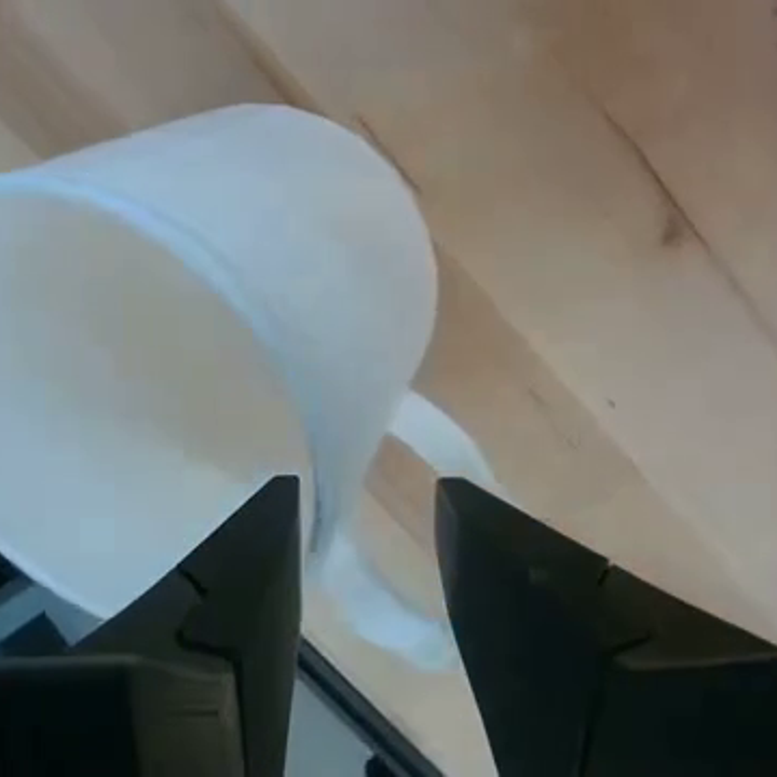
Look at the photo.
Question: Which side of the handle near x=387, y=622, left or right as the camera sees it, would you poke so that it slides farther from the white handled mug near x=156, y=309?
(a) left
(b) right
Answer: a

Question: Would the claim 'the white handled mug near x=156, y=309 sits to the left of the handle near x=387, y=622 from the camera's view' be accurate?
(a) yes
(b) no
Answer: a

